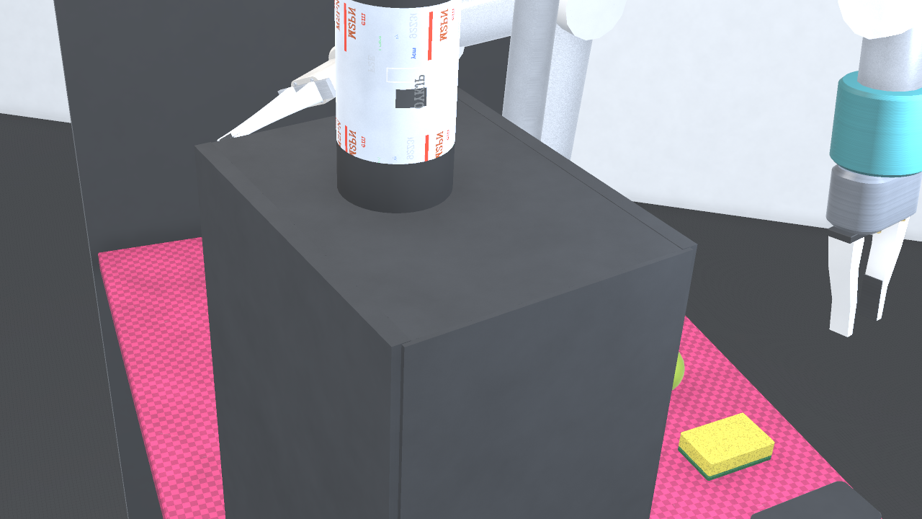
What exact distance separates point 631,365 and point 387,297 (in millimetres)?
202

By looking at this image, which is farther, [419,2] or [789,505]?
[789,505]

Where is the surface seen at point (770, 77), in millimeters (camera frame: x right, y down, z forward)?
(953, -560, 3586)

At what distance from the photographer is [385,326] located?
72.5 centimetres

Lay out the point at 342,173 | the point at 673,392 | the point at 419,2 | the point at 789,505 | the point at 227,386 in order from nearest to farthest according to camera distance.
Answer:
1. the point at 419,2
2. the point at 342,173
3. the point at 227,386
4. the point at 789,505
5. the point at 673,392

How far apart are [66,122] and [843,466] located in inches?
114.89

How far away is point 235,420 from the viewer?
1.023 m

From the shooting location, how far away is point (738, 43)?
3.553 metres

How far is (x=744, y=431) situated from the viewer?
1.379 metres

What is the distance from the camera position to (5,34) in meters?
4.088

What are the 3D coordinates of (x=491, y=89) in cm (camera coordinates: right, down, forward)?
(4.8, -26.5, 181.8)

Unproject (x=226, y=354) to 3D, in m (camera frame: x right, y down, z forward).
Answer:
(-0.201, 0.081, 0.996)

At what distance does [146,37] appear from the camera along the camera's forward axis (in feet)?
5.156

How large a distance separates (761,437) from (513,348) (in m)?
0.702

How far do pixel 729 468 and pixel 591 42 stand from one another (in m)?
0.550

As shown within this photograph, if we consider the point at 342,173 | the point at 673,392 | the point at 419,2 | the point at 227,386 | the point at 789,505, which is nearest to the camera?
the point at 419,2

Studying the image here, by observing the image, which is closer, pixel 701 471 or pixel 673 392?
pixel 701 471

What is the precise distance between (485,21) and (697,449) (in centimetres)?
57.5

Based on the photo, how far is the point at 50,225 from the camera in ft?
11.802

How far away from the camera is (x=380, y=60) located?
78.7cm

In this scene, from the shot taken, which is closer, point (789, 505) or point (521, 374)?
point (521, 374)

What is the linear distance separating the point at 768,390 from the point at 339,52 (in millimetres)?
2458

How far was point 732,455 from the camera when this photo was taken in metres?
1.342
